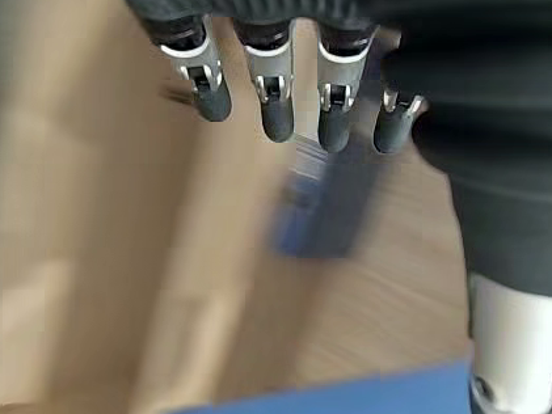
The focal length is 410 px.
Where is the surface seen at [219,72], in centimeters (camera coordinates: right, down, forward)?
(-2.1, -5.2, 16.8)

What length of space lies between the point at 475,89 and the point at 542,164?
0.043ft

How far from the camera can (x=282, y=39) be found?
13.9cm

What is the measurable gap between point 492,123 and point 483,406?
63 mm

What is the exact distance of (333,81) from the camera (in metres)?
0.16

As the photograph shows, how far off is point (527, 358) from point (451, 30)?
0.06m

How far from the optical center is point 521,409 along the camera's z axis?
7.6 centimetres

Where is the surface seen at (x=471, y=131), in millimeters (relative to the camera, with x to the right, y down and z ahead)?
(29, -11, 60)

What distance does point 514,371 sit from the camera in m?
0.07

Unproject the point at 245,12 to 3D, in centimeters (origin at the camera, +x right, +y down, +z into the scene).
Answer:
(-0.5, -3.6, 8.2)

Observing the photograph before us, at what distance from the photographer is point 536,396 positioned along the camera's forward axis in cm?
7.3

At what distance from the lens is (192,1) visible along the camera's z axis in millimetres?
84

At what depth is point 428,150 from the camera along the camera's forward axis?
6.9 cm

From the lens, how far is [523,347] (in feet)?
0.23

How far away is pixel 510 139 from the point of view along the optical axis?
55 mm
